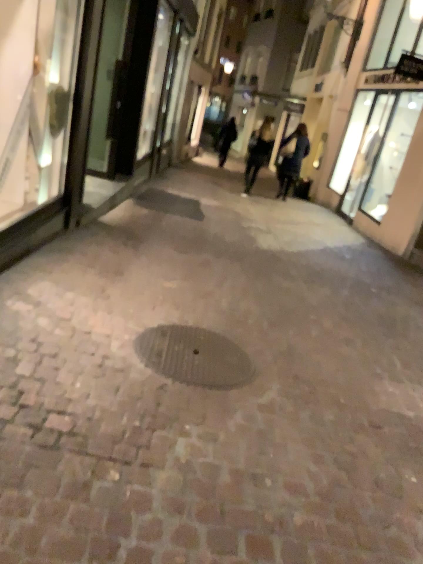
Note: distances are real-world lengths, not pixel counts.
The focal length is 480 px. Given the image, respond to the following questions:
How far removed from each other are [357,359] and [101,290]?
178 cm

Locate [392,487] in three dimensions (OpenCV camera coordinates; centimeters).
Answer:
(74, 87, 195)

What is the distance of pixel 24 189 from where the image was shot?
4.37 m

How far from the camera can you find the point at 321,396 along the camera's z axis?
255cm

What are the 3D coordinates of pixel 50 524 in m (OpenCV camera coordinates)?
(-0.47, 0.73, 1.40)

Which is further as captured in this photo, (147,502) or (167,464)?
(167,464)

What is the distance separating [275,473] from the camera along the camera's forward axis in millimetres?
1848

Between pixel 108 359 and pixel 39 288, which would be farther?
pixel 39 288

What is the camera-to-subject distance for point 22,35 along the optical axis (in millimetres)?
3908

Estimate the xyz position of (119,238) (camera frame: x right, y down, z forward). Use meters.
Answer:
(-0.89, -0.37, 4.62)

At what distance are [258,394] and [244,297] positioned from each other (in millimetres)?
1500

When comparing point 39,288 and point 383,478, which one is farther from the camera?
point 39,288

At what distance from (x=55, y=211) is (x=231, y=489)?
308cm

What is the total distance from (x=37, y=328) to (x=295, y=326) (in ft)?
5.99

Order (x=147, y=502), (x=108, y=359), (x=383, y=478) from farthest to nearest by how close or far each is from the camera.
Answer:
(x=108, y=359) → (x=383, y=478) → (x=147, y=502)

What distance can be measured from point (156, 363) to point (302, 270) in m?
2.82

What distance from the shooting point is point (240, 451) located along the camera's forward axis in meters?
1.94

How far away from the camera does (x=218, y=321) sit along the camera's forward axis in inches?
128

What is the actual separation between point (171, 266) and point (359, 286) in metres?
2.00

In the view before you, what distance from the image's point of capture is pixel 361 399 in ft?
8.64

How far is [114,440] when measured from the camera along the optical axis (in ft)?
5.97

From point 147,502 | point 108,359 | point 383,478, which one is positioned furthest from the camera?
point 108,359

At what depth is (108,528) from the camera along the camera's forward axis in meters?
1.43
